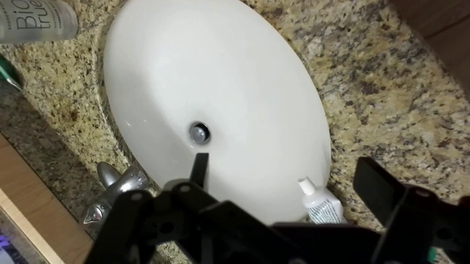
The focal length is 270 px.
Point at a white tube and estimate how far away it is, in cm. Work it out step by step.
Position in the image: (324, 206)
Opposite edges: (304, 206), (335, 197)
Size in the image = √((335 - 304)² + (206 - 197)²) = 32 px
Real size ≈ 3.9 cm
Distance = focal length · real size / size in the image = 270 · 3.9 / 32 = 32.9 cm
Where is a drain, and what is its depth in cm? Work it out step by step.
Position in the image: (199, 133)
Opposite edges: (199, 121), (199, 144)
Size in the image = 144 - 121 = 23 px
Real size ≈ 3.8 cm
Distance = focal length · real size / size in the image = 270 · 3.8 / 23 = 44.6 cm
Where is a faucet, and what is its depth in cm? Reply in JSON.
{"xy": [119, 183], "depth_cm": 40.6}
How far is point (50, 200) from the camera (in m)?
0.475
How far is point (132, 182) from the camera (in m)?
0.403
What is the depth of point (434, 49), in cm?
26.4
